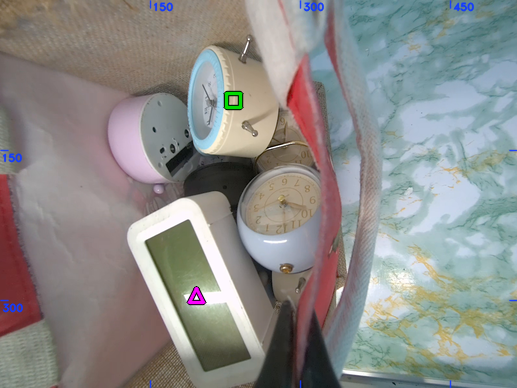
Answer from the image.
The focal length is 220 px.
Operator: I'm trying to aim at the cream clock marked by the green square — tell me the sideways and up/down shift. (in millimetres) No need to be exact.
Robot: 39mm left, then 72mm up
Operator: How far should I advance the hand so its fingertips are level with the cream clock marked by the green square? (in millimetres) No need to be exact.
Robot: 113mm
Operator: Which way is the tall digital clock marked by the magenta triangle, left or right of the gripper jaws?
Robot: left
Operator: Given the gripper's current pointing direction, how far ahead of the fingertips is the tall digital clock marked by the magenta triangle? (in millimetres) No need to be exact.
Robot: 50mm
